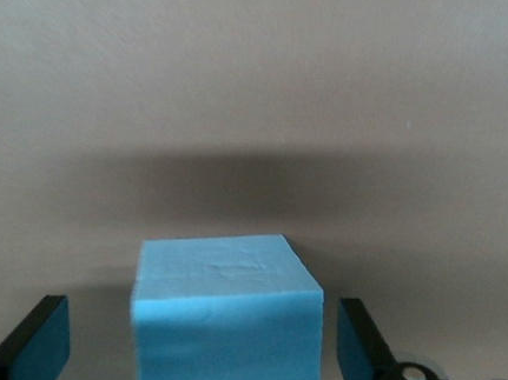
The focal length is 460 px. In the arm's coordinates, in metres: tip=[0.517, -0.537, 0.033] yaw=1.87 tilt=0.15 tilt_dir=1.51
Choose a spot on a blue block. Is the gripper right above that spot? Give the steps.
Blue block: pixel (225, 308)
Where the gripper would land: (204, 306)
Error right in the picture ≈ 0.004 m
Error up in the picture ≈ 0.014 m
Picture right, in the arm's axes = (cos(yaw), sin(yaw)) = (cos(1.87), sin(1.87)) = (-0.295, 0.956)
Picture up, in the arm's axes = (-sin(yaw), cos(yaw)) = (-0.956, -0.295)
Move = error right × picture right + error up × picture up = 0.004 × (-0.295, 0.956) + 0.014 × (-0.956, -0.295) = (-0.015, 0.000) m
New position = tip + move = (0.517, -0.537) + (-0.015, 0.000) = (0.502, -0.537) m
Length of the move = √((-0.015)² + 0.000²) = 0.015 m
Lined up (within 0.02 m)? 0.015 < 0.02, so yes
